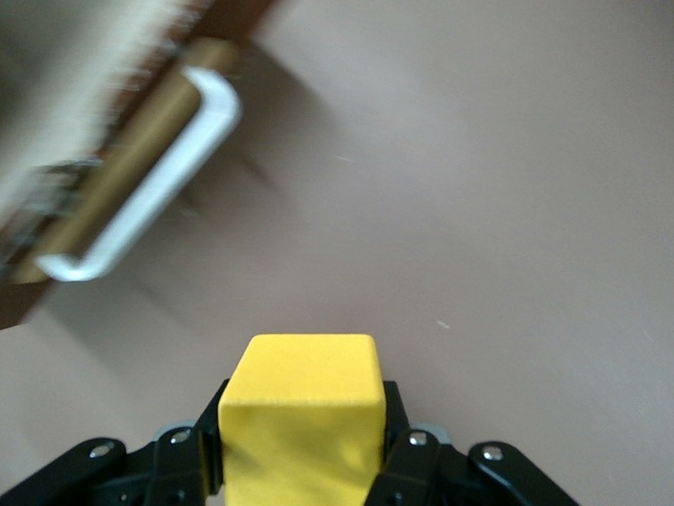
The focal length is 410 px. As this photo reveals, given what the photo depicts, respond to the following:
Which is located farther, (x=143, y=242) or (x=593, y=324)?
(x=143, y=242)

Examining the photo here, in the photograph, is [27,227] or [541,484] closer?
[541,484]

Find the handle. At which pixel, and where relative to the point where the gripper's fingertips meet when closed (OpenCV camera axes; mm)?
(158, 190), offset (-107, -102, 101)

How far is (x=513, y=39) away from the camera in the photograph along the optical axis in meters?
0.375

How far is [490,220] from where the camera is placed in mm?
386

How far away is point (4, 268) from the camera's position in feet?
0.868

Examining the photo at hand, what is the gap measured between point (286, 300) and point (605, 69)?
368mm

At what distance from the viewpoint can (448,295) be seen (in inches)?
15.50

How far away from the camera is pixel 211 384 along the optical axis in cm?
42.1

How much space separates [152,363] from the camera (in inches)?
16.77

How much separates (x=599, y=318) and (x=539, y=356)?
0.216 ft

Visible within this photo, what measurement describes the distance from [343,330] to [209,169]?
210mm

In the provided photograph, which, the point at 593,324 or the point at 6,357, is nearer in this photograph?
the point at 593,324

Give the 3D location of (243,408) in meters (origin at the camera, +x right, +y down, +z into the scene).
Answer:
(-0.028, 0.046, 0.121)

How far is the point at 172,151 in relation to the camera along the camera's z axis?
0.260 m

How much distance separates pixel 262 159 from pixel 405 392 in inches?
10.64

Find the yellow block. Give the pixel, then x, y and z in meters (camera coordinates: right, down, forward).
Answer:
(302, 407), at (-0.011, 0.045, 0.120)

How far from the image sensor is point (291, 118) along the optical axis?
0.397 metres

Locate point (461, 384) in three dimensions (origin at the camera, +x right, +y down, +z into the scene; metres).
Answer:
(0.119, 0.127, 0.397)
